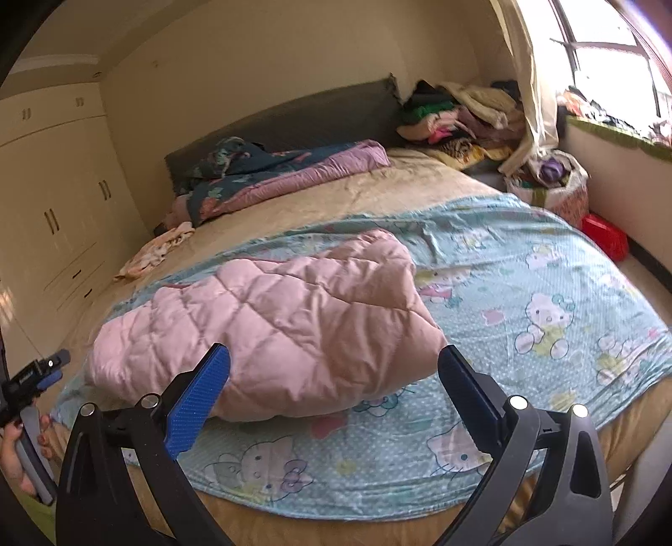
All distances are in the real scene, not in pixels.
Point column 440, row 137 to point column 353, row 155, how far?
About 63 cm

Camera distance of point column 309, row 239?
About 66 cm

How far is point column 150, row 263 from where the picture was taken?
About 102 cm

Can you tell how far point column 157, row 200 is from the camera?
About 224 cm

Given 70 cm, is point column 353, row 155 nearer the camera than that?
No

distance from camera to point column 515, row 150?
About 120 cm

